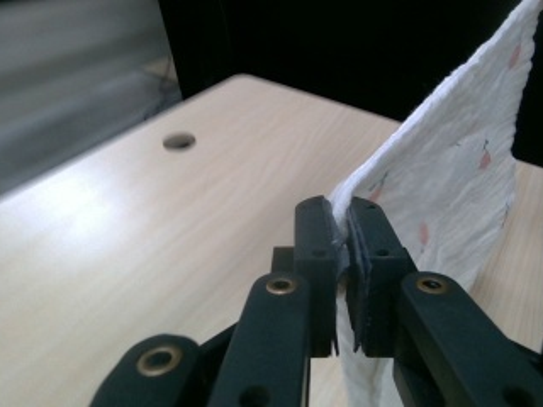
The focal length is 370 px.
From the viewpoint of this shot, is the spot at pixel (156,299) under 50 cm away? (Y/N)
Y
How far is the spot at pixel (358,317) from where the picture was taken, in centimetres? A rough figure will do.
8 cm
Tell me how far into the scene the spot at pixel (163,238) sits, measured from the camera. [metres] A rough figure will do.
0.43 m
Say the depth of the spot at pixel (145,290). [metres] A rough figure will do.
0.38 m
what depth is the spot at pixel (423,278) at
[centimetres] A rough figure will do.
7 cm
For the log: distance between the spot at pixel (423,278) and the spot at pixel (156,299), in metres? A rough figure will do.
0.34 m
